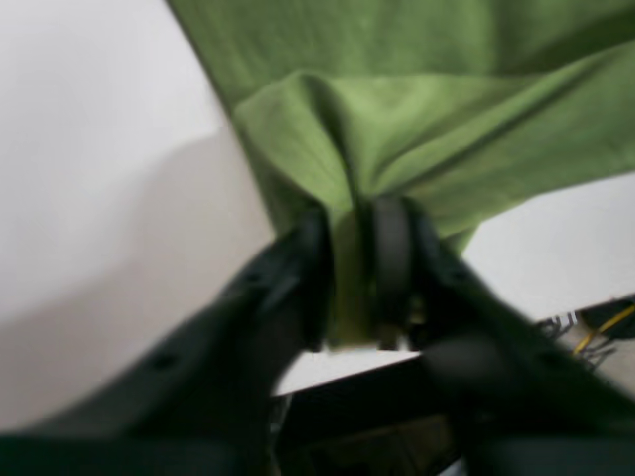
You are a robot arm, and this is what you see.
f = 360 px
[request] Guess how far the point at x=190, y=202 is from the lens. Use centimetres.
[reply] 22.8 cm
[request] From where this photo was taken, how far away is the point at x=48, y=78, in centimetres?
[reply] 23.3 cm
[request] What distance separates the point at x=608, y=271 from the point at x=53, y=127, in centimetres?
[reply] 33.4 cm
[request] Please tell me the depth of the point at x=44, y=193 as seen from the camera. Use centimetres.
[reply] 24.8 cm
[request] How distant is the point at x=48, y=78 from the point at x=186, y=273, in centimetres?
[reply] 14.0 cm
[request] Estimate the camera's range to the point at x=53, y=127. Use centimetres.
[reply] 23.9 cm
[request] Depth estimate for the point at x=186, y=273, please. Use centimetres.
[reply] 23.8 cm
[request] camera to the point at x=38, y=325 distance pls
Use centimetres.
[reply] 27.2 cm
